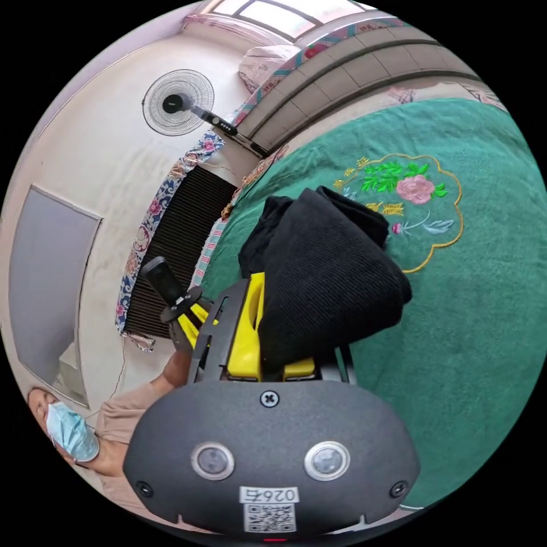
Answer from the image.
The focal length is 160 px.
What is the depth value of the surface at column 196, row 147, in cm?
222.5 cm.
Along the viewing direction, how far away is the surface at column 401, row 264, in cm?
It's 42.1 cm away.
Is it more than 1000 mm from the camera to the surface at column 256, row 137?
yes
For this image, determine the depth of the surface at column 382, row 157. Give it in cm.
Roughly 55.2 cm from the viewpoint.
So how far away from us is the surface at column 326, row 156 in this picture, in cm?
Maybe 89.4 cm.
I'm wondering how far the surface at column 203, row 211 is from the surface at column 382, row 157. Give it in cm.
They're about 271.7 cm apart.
